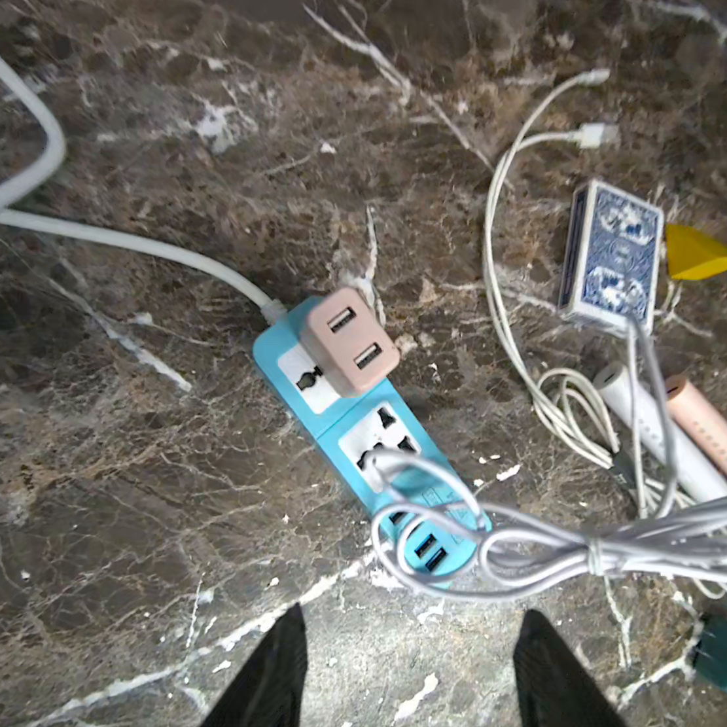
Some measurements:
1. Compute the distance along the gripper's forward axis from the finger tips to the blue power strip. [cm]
13.1 centimeters
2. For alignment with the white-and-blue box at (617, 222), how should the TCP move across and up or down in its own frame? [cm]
15.0 centimeters to the right, then 4.2 centimeters up
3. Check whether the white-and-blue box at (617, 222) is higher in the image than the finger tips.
yes
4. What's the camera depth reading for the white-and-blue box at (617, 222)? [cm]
30.7 centimeters
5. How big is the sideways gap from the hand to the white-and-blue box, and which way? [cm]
15.0 centimeters to the right
